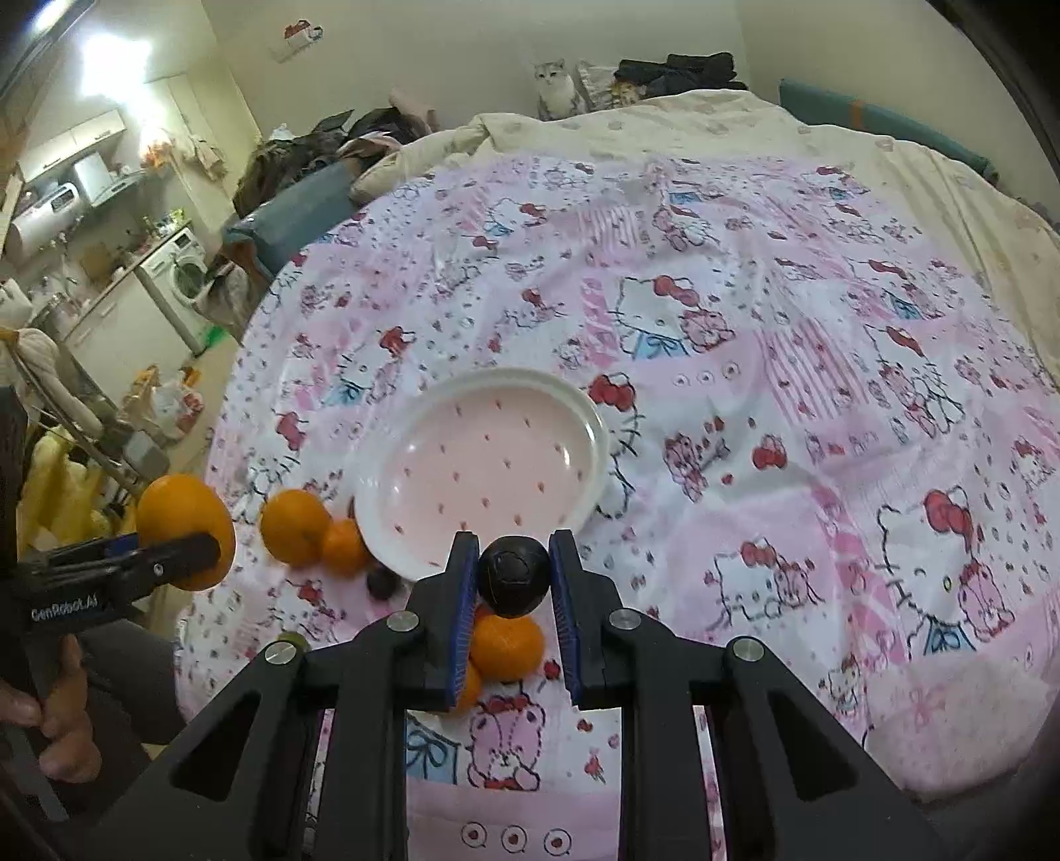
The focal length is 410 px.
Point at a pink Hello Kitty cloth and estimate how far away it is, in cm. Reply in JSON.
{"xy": [833, 426], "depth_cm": 24.0}
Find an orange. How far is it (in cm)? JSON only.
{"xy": [292, 521], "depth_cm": 28.0}
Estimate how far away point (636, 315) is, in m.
0.380
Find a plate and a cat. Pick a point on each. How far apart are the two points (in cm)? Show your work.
Plate: at (495, 452), depth ≈ 33.5 cm
Cat: at (557, 97), depth ≈ 97.9 cm
Gap in the image plane ≈ 114.5 cm
Depth gap = 97.9 − 33.5 = 64.4 cm
Straight-line distance = √(gap in the image plane² + depth gap²) = √(114.5² + 64.4²) = 131.4 cm
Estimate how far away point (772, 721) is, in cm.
4.4
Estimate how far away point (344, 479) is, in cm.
34.5
